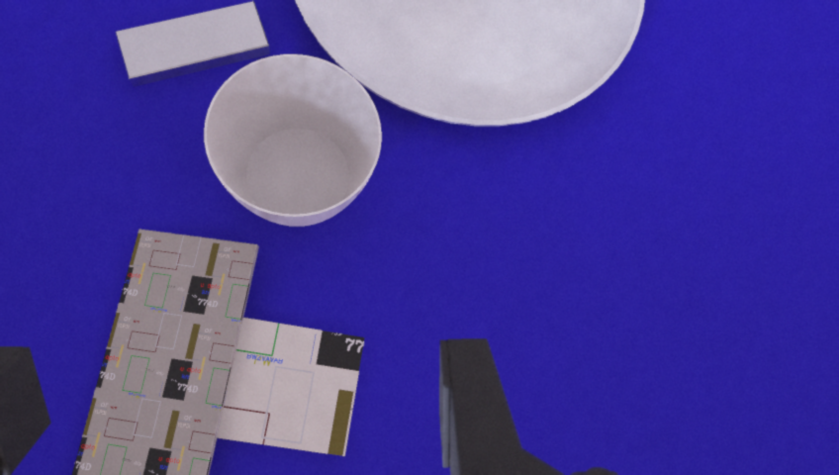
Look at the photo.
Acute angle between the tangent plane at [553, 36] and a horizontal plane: 0 degrees
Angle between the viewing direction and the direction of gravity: 17 degrees
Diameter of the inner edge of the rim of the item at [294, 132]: 9.6 cm
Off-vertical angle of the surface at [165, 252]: 79 degrees
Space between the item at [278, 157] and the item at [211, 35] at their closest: 5.2 cm
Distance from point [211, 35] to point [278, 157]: 9.5 cm
